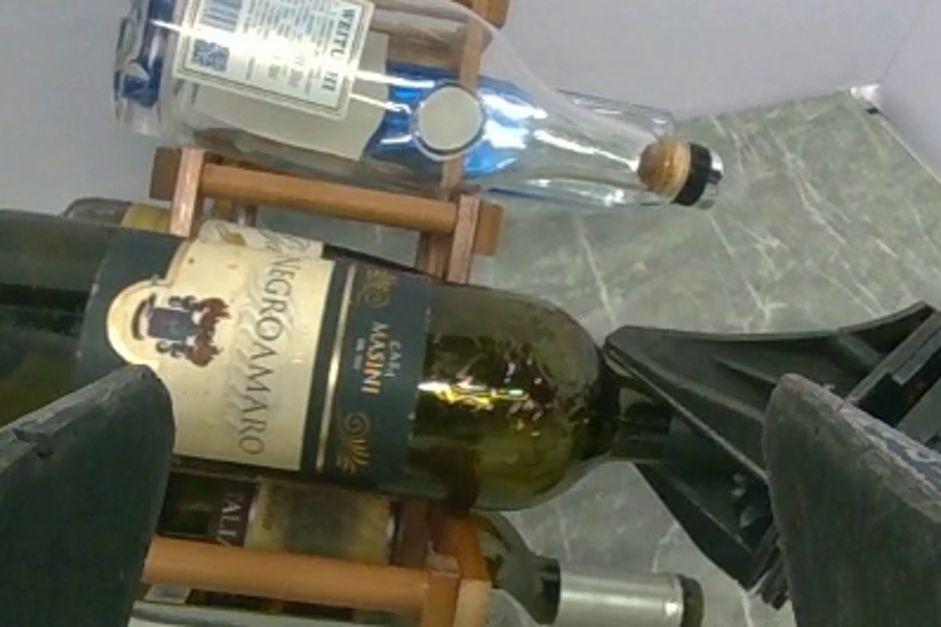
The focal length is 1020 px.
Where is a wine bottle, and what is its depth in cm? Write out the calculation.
Pixel: (289, 55)
Edges: (123, 20), (723, 174)
Span in pixels = √((723 − 123)² + (174 − 20)²) = 619 px
Physical span ≈ 26.2 cm
Depth = focal length × physical span / span in pixels = 1020 × 26.2 / 619 = 43.2 cm
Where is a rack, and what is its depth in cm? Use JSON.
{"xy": [429, 587], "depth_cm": 28.4}
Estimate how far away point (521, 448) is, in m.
0.327
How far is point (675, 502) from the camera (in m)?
0.365
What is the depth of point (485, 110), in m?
0.442
